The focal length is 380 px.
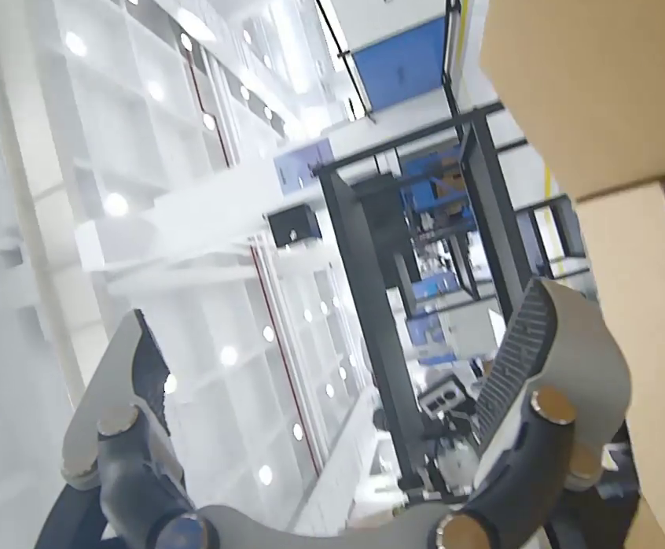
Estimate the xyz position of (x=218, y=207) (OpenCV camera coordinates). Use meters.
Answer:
(-1.162, -0.637, 3.838)

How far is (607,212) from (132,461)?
23.6 centimetres

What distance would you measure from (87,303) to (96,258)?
37.9 centimetres

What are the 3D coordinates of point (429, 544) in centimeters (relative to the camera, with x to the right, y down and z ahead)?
(1.4, 4.1, 5.6)

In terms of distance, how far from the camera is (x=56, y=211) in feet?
10.01

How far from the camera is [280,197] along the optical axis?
3.74 metres

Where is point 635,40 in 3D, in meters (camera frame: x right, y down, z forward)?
(0.089, -0.068, 0.100)

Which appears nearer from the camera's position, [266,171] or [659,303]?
[659,303]

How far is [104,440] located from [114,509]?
0.63 inches

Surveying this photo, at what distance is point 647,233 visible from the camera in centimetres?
16.0

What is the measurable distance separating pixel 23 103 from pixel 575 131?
4031mm

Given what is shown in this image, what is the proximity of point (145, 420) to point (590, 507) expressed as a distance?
0.09 meters

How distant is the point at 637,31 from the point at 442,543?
0.447ft

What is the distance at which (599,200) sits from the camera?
0.20 m

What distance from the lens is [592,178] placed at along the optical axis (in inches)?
7.47

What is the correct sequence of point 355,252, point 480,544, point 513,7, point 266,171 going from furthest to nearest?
point 266,171 → point 355,252 → point 513,7 → point 480,544

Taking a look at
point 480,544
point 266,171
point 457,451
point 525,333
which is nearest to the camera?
point 480,544

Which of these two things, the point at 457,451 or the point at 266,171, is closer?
the point at 457,451

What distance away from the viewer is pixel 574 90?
5.73 inches

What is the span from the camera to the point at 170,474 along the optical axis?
0.08 meters

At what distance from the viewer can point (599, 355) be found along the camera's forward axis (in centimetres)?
7.6

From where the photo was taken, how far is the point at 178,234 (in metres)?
3.93

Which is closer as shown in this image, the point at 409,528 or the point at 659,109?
the point at 409,528
